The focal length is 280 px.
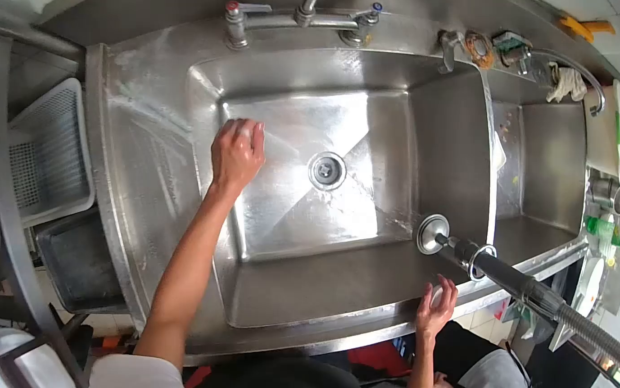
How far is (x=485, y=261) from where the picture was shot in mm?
279

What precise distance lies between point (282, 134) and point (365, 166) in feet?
0.908

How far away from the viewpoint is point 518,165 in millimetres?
999

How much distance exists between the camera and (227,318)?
49.4 centimetres

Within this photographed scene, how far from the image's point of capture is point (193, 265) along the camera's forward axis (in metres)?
0.361

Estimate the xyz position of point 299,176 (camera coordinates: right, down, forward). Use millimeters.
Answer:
(-32, -55, 857)

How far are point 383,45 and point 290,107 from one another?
0.401 meters

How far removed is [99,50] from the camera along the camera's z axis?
1.131 ft

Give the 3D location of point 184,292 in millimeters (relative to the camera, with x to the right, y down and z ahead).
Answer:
(-173, 135, 337)

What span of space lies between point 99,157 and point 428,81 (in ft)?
2.959

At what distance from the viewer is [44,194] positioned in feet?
1.665

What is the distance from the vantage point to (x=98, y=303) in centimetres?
61.7

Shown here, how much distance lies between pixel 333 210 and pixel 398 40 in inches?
22.01

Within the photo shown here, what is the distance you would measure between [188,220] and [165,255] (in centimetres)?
8.3

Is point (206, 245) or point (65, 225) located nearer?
point (206, 245)

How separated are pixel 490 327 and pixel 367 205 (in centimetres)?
194.0

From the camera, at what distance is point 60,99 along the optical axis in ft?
1.428

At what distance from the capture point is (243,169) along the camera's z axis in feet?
1.398

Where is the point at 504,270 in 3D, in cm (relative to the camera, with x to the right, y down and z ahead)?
(22.5, 7.9, 25.0)
